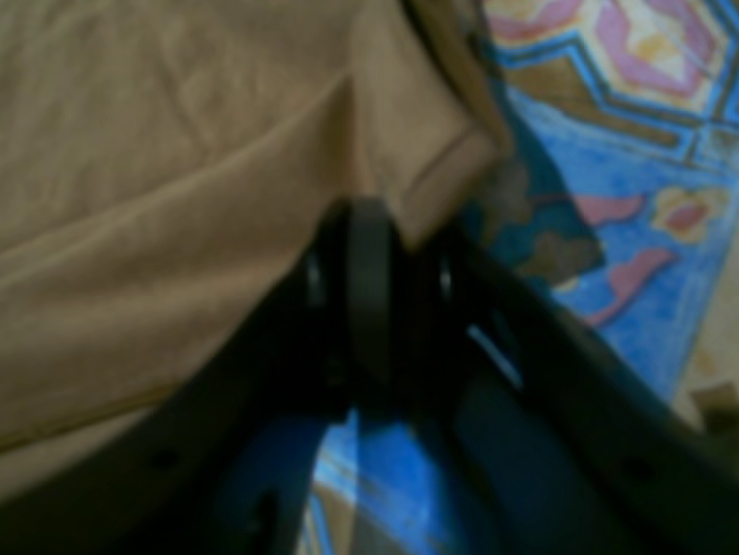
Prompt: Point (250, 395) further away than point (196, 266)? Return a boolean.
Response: False

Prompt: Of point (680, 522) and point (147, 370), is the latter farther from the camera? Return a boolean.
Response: True

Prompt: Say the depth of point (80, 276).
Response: 131 mm

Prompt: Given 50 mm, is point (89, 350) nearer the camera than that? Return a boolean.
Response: False

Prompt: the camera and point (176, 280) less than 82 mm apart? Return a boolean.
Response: False

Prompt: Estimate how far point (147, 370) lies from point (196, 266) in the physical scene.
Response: 27 mm

